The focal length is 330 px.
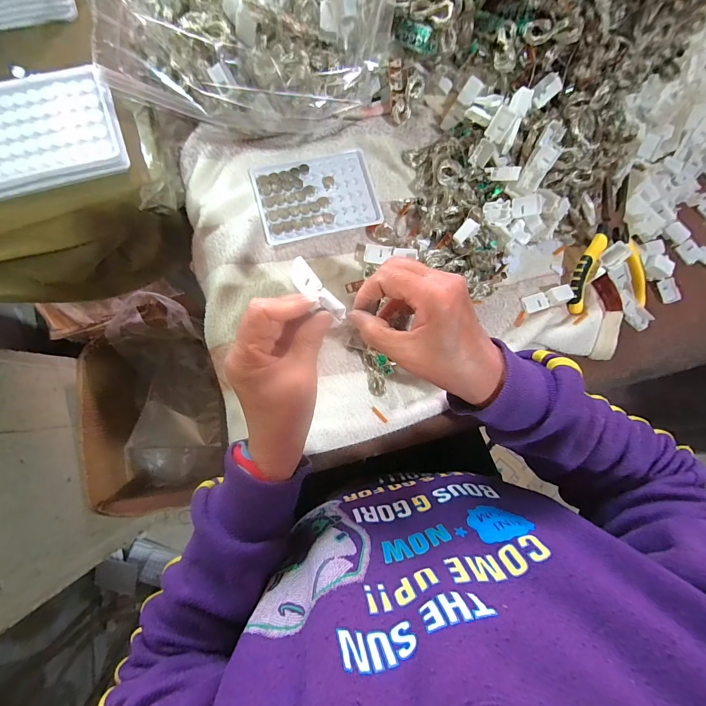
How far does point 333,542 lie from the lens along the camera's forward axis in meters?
0.25

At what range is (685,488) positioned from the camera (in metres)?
0.25

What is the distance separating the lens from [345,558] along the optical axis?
0.764 feet

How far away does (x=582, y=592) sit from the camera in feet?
0.61

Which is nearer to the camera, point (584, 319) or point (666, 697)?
point (666, 697)

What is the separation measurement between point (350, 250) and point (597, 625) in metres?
0.34

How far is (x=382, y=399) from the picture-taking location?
13.35 inches

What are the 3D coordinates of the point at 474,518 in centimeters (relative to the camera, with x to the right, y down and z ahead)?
(9.4, 12.8, 25.5)

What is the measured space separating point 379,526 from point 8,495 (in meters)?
0.66

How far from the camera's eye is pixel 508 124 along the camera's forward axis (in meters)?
0.33

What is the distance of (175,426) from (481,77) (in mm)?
887

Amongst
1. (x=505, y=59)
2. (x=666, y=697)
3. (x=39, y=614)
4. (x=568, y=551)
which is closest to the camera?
(x=666, y=697)

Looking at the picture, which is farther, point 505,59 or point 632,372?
point 632,372

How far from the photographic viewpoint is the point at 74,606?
34.04 inches

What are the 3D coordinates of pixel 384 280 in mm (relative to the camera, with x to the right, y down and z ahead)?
(21, -49, 222)

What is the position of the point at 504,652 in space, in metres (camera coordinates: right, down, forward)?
(0.075, 0.149, 0.164)

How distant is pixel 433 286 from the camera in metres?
0.21

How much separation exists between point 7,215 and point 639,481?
60.7cm

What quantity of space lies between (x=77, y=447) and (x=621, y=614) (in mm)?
902

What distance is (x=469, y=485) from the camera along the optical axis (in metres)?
0.30

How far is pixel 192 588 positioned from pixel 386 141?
457 millimetres

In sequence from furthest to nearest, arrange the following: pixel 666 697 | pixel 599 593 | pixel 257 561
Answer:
pixel 257 561 > pixel 599 593 > pixel 666 697

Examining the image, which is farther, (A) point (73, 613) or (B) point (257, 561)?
(A) point (73, 613)
